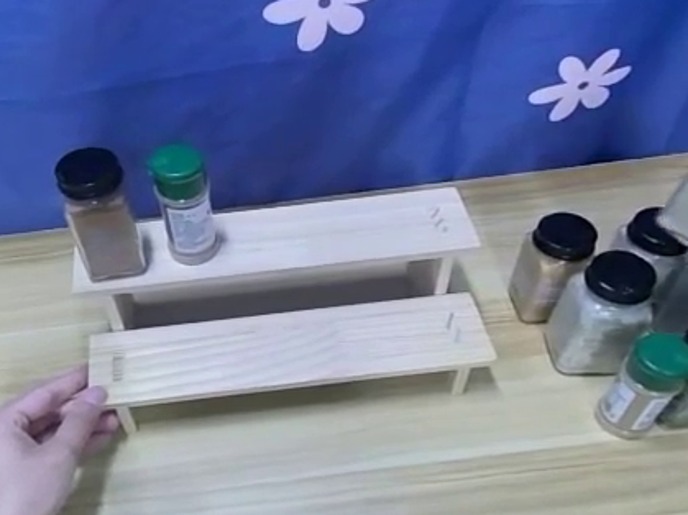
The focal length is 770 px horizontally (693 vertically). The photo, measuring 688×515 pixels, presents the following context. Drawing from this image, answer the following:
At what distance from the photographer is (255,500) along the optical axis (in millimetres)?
554

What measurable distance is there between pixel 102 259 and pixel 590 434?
382 millimetres

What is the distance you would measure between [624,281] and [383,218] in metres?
0.172

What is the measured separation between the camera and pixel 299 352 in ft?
1.916

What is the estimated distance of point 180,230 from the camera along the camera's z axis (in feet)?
1.713

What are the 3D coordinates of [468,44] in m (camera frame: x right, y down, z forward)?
(0.100, -0.195, 0.651)

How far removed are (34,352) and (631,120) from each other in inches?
23.50

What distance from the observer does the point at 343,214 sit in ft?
1.969

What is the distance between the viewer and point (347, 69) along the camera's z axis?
0.624 metres

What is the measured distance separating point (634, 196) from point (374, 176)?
245 mm

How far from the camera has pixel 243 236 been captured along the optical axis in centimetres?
58.2

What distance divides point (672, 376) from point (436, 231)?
183 millimetres

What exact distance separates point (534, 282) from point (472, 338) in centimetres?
7.9

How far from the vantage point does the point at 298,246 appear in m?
0.580

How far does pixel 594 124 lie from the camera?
2.523ft

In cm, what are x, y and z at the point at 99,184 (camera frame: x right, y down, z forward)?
(-15.6, -5.1, 47.5)

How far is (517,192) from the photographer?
2.558 ft

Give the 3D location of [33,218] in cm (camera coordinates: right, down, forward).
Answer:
(-28.3, -3.8, 67.5)
